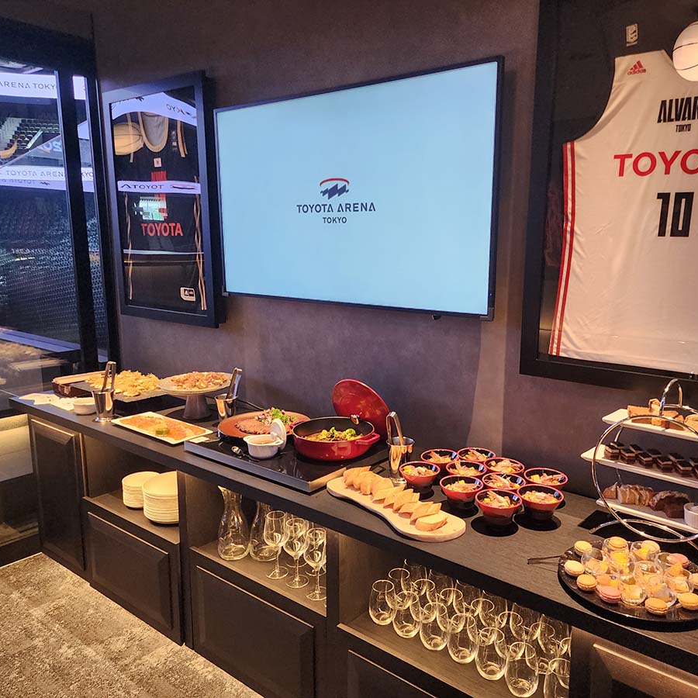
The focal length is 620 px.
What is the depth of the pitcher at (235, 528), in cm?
209.5
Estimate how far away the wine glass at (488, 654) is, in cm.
154.2
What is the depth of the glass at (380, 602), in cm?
175.4
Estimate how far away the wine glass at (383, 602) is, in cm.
175.4
